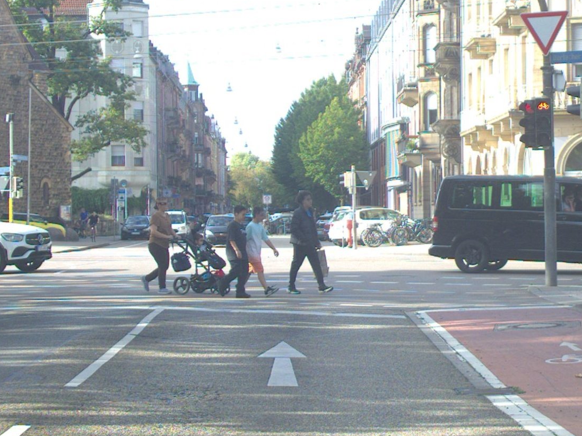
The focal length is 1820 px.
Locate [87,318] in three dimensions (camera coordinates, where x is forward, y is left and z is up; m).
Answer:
(22.80, 2.55, -1.25)

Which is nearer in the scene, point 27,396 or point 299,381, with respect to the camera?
point 27,396

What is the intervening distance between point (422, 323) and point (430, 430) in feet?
34.2

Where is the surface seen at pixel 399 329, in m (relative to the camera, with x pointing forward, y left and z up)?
(21.50, -1.29, -1.31)

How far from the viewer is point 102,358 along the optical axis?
56.8 feet

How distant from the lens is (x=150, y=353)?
18.1 m

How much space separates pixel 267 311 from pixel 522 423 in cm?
1181

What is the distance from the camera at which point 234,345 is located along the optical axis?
19.0 metres

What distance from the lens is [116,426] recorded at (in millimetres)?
12205

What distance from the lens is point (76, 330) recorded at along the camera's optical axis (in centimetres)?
2107

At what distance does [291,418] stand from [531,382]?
3330mm

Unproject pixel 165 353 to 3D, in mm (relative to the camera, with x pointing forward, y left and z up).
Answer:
(18008, 1243, -1328)

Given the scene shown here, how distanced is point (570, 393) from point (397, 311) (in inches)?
394

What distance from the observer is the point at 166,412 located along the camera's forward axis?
1306 centimetres

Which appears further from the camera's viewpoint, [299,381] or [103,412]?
[299,381]

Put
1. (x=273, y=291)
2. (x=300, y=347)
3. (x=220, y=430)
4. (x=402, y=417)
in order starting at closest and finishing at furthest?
1. (x=220, y=430)
2. (x=402, y=417)
3. (x=300, y=347)
4. (x=273, y=291)

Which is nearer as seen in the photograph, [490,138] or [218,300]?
[218,300]

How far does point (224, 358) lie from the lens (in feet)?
57.5

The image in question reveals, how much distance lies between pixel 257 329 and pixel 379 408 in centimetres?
791

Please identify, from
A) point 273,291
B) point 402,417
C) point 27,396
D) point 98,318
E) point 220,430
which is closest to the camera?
point 220,430

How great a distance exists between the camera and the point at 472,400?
14.1m

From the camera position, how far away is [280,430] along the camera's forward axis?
12022 millimetres

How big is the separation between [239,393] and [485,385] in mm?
2219
